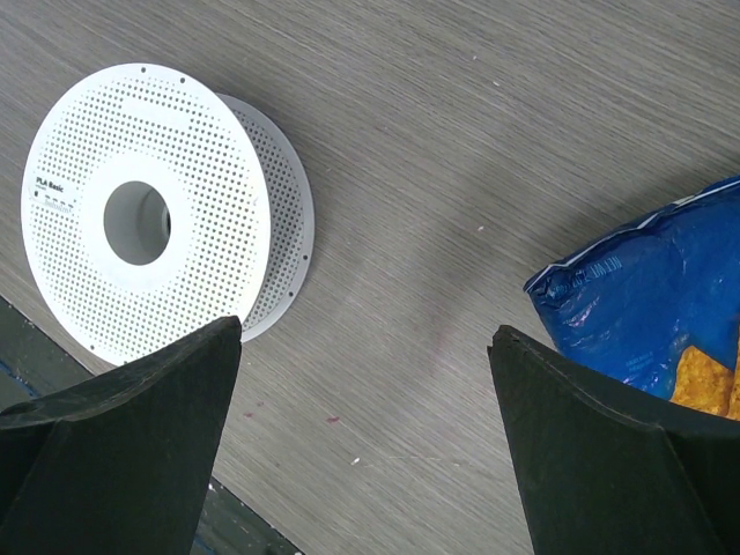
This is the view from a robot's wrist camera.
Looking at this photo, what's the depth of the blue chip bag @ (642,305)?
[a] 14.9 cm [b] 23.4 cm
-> b
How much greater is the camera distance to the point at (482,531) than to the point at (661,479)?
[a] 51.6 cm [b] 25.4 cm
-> b
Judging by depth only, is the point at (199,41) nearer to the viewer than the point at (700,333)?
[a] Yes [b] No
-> b
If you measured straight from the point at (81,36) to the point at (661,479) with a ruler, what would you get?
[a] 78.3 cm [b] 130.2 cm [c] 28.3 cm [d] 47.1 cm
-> d
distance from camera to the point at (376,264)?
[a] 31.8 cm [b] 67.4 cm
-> a
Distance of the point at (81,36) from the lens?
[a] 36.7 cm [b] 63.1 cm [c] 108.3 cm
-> a
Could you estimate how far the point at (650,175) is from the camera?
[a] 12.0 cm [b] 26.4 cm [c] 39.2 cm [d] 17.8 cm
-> b
